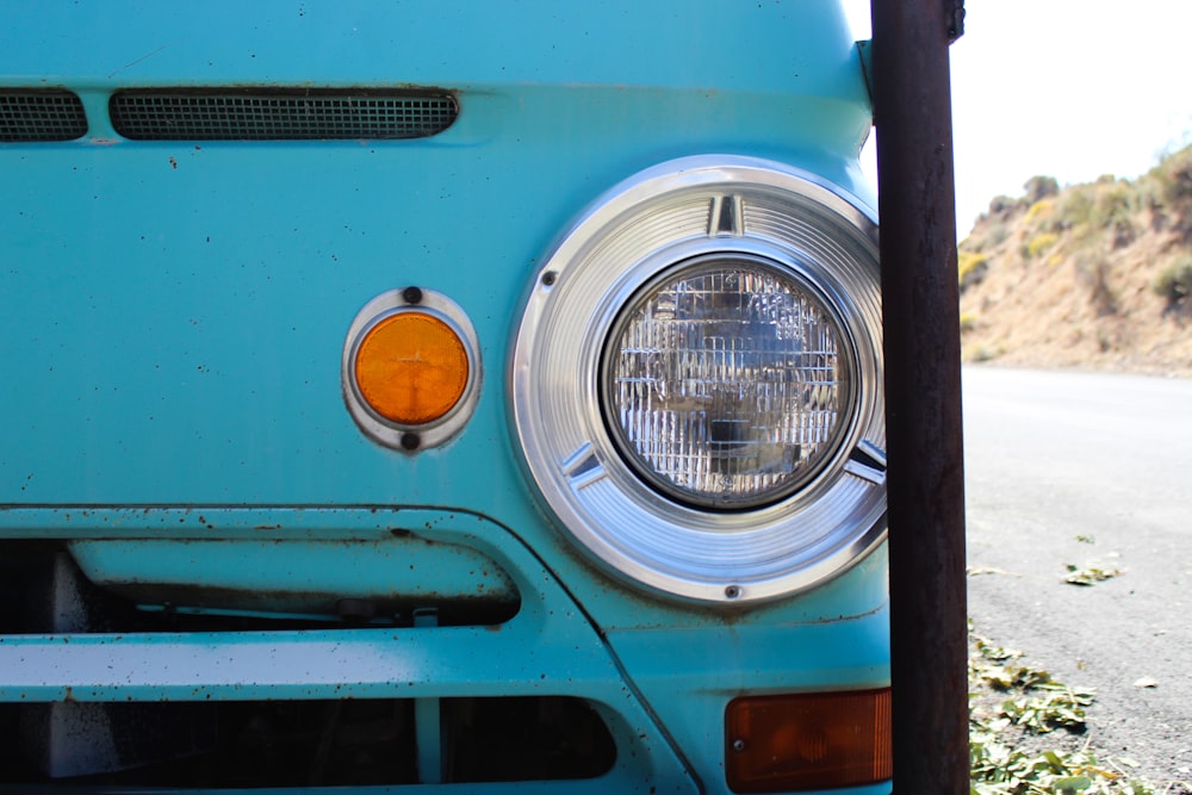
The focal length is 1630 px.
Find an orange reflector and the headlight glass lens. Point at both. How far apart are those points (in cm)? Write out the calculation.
Orange reflector: pixel (411, 368), depth ≈ 113.3 cm
Headlight glass lens: pixel (726, 382), depth ≈ 112.7 cm
Difference across the image ≈ 21.9 cm
Depth difference = 113.3 − 112.7 = 0.6 cm
Straight-line distance = √(difference across the image² + depth difference²) = √(21.9² + 0.6²) = 21.9 cm
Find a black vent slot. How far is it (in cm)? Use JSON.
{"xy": [279, 115], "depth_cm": 115.1}
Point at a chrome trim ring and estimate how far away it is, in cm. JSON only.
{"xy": [576, 389], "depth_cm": 113.0}
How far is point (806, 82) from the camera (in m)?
1.151
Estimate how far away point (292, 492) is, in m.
1.142
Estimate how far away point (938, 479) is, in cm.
101.4
